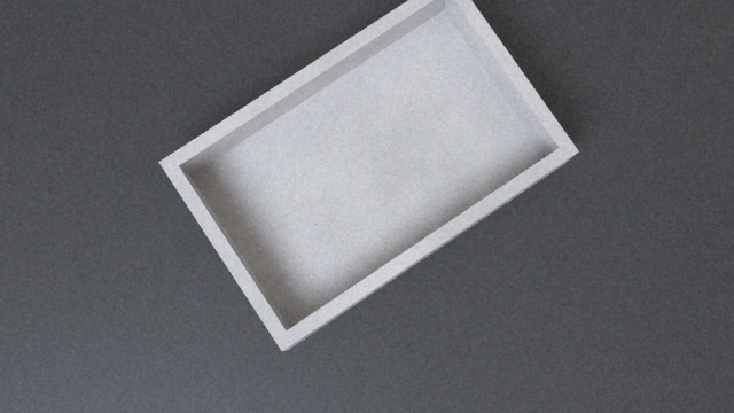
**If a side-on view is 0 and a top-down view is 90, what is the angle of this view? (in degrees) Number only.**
83

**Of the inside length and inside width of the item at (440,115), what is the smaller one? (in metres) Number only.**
0.063

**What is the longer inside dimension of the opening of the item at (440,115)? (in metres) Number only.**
0.105

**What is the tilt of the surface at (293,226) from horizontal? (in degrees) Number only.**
0

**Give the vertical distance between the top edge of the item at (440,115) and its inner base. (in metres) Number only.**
0.019

